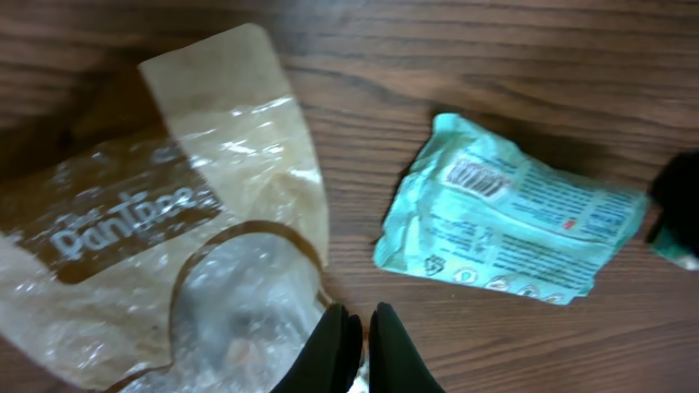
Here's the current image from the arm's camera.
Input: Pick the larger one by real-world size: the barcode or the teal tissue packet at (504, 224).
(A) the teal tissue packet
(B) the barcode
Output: A
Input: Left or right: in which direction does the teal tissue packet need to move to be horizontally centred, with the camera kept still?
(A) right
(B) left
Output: B
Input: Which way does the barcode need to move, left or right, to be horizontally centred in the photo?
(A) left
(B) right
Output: A
